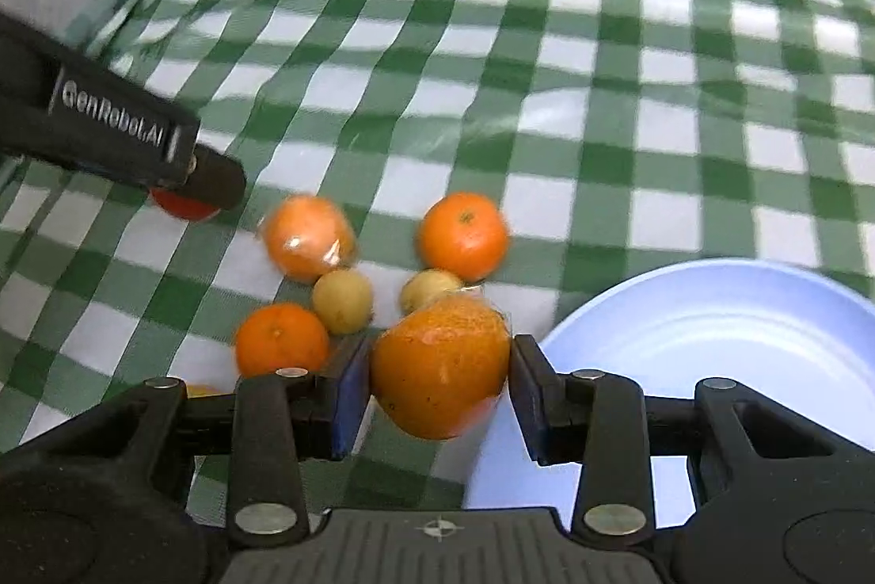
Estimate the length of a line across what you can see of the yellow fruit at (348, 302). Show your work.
Real size ≈ 2.5 cm
Endpoints: (311, 302), (372, 302)
Apparent size = 372 - 311 = 61 px
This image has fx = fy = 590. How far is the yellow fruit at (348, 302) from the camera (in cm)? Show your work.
Depth = focal length · real size / apparent size = 590 · 2.5 / 61 = 24.2 cm
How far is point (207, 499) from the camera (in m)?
0.19
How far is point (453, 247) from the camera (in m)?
0.24
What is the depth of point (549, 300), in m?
0.24
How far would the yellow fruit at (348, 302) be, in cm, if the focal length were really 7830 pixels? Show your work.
Depth = focal length · real size / apparent size = 7830 · 2.5 / 61 = 320.9 cm
